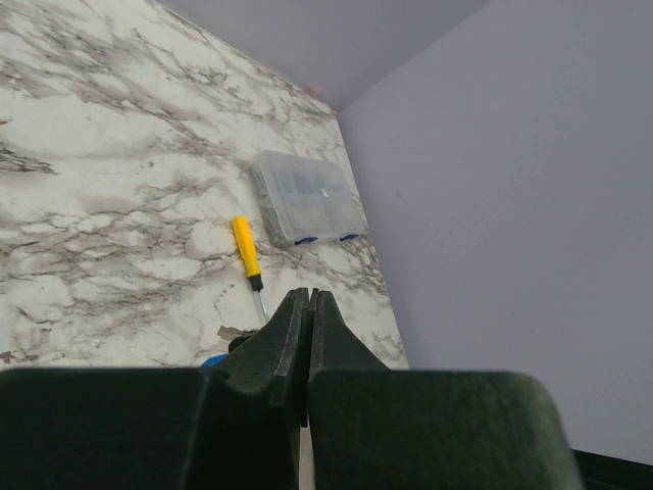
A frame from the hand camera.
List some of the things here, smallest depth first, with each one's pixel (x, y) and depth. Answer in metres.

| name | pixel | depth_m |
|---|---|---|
| yellow screwdriver | [243, 235] | 0.507 |
| clear plastic organizer box | [301, 200] | 0.579 |

